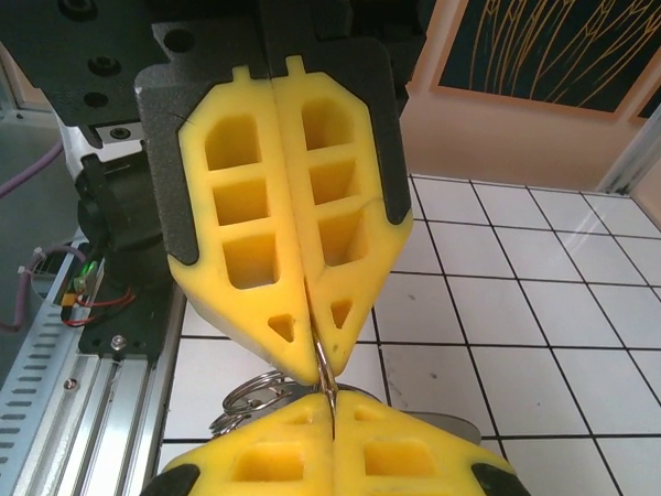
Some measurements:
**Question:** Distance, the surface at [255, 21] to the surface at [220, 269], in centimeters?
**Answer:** Estimated: 5.3 cm.

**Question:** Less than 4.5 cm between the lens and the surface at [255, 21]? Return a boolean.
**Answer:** False

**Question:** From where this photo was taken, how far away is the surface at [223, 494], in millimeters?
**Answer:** Around 57 mm.

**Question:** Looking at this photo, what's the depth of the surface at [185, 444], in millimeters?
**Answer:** It's about 346 mm away.

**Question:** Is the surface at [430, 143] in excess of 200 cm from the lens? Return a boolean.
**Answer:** False

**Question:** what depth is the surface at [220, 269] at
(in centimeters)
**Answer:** It's 8.4 cm away.

